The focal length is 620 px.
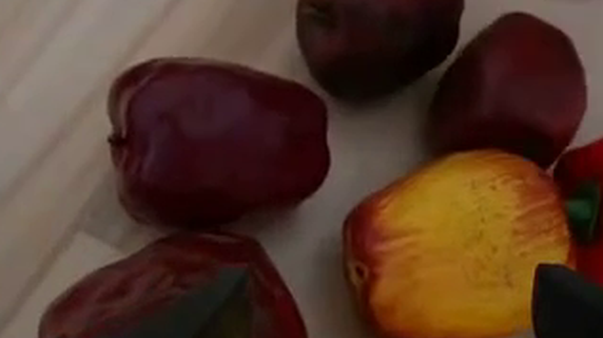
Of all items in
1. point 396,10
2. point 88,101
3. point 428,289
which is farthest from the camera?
point 88,101

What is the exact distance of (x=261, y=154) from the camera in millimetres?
224

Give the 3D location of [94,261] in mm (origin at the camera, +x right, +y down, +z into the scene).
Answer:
(-83, 37, 252)

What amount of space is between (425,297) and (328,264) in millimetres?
67

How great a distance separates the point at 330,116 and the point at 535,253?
122 millimetres

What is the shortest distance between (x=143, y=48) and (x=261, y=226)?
10.1 centimetres

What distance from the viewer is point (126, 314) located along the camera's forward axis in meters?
0.18

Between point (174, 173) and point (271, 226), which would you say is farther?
point (271, 226)

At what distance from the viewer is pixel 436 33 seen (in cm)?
26.3

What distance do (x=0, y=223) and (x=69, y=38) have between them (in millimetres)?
90

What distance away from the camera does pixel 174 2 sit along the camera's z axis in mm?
305

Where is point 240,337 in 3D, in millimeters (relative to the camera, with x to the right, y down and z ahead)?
(-9, 26, 95)

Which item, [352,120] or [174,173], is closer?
[174,173]

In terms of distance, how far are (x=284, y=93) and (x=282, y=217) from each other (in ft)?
0.20

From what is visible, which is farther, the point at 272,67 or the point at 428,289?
the point at 272,67

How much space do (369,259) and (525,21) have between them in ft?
0.45

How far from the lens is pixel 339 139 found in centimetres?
29.0

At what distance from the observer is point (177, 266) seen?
0.20 meters

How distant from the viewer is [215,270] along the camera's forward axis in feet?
0.63

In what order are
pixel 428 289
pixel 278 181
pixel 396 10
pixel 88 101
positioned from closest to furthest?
1. pixel 428 289
2. pixel 278 181
3. pixel 396 10
4. pixel 88 101

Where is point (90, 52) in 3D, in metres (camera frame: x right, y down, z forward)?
(-0.095, -0.053, 0.288)

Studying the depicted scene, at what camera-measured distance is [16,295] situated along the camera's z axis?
243 mm

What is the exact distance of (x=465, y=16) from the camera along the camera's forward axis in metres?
0.33
